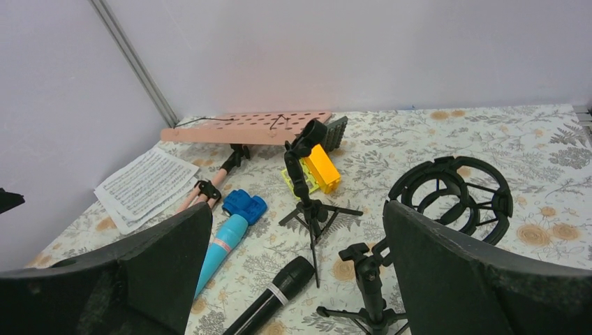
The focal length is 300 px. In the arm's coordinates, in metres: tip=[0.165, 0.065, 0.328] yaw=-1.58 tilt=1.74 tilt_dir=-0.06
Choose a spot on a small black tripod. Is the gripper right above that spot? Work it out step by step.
Small black tripod: at (377, 317)
Going straight down, the gripper lands: below the picture
Error right in the picture ≈ 0.023 m
Error up in the picture ≈ 0.037 m
Picture right, in the arm's axes = (cos(yaw), sin(yaw)) = (cos(-1.58), sin(-1.58)) = (-0.009, -1.000)
Picture up, in the arm's axes = (-sin(yaw), cos(yaw)) = (1.000, -0.009)
Move = error right × picture right + error up × picture up = 0.023 × (-0.009, -1.000) + 0.037 × (1.000, -0.009) = (0.037, -0.023) m
Target = tip + move = (0.165, 0.065) + (0.037, -0.023) = (0.202, 0.042) m
Distance to move = √(0.037² + (-0.023)²) = 0.044 m
Lined up (within 0.02 m)? 0.044 ≥ 0.02, so no
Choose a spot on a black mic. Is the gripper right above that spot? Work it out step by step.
Black mic: at (290, 280)
Going straight down, the gripper lands: below the picture
Error right in the picture ≈ -0.093 m
Error up in the picture ≈ 0.135 m
Picture right, in the arm's axes = (cos(yaw), sin(yaw)) = (cos(-1.58), sin(-1.58)) = (-0.009, -1.000)
Picture up, in the arm's axes = (-sin(yaw), cos(yaw)) = (1.000, -0.009)
Move = error right × picture right + error up × picture up = -0.093 × (-0.009, -1.000) + 0.135 × (1.000, -0.009) = (0.136, 0.092) m
Target = tip + move = (0.165, 0.065) + (0.136, 0.092) = (0.301, 0.157) m
Distance to move = √(0.136² + 0.092²) = 0.164 m
Lined up (within 0.02 m)? 0.164 ≥ 0.02, so no
